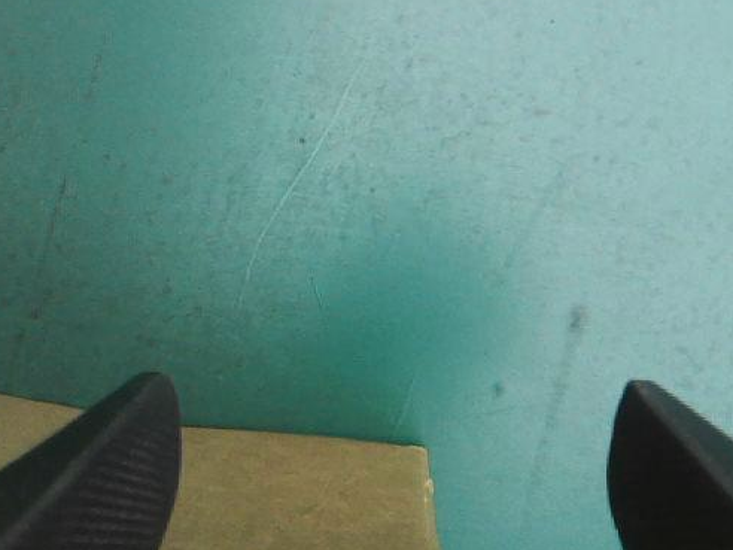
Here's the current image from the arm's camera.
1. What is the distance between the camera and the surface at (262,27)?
roughly 26 cm
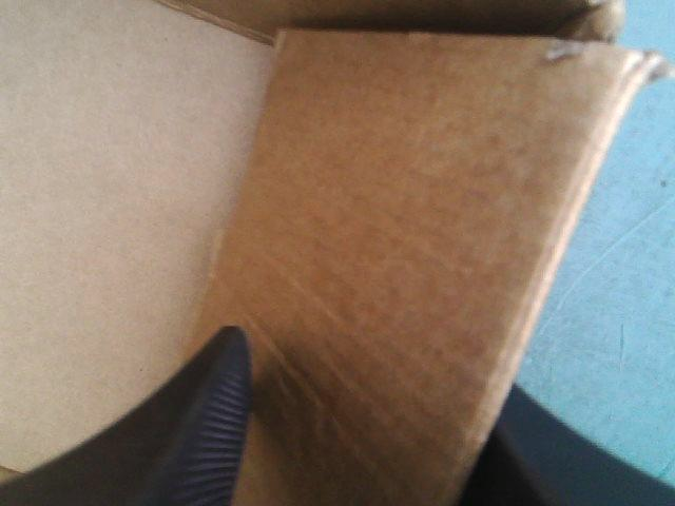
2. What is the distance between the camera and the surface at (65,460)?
roughly 7 cm
